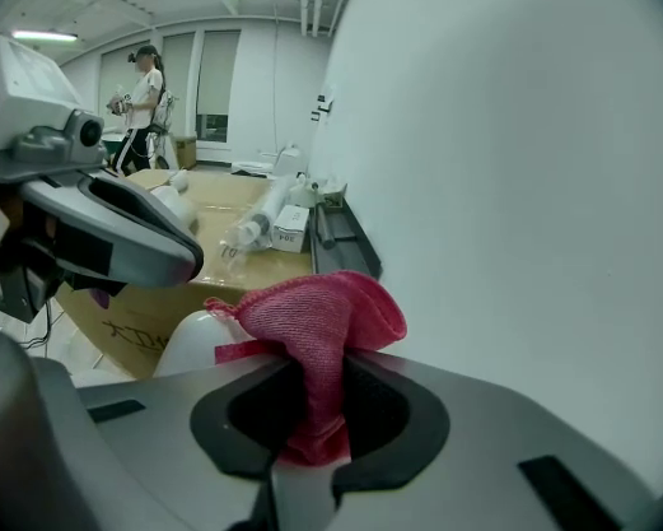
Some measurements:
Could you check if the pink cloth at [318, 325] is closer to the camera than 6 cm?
No

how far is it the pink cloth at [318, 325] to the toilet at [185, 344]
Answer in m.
Around 0.104 m.

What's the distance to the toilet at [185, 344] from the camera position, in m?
That's 0.114 m.

